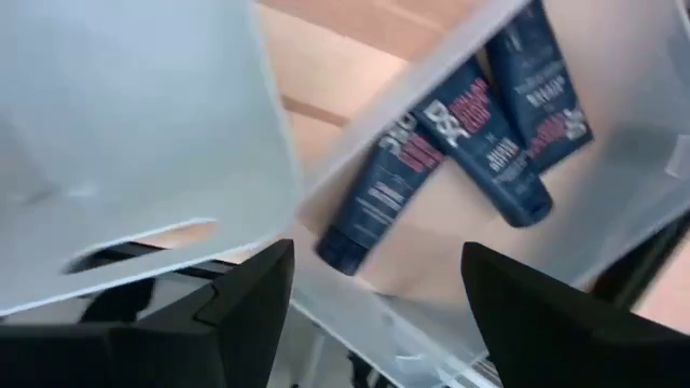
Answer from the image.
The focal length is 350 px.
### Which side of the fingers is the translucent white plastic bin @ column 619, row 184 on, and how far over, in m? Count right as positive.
0.141

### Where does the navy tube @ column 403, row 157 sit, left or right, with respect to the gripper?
right

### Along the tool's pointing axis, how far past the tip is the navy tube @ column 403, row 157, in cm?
8.5

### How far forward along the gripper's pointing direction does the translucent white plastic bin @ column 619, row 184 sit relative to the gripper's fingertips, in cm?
8.7

